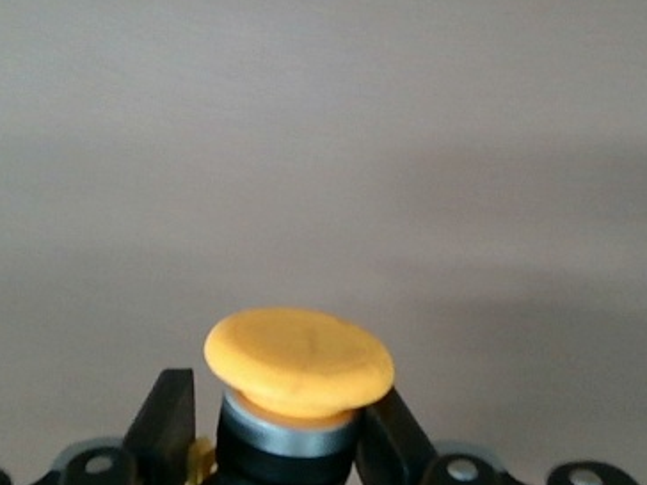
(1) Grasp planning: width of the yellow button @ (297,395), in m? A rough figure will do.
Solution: 0.04 metres.
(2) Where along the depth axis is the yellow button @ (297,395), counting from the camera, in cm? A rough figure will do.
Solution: 12 centimetres.
